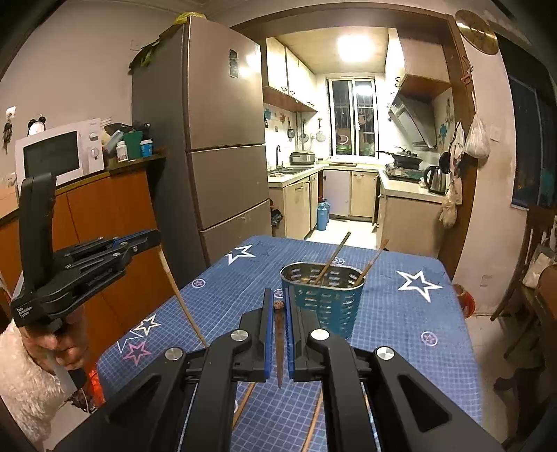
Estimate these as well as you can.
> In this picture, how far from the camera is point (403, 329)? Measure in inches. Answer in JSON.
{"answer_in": 15.1}
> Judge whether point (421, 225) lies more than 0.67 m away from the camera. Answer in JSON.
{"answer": true}
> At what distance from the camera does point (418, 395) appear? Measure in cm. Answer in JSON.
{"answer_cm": 4.3}
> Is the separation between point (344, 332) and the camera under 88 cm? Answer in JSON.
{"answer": true}
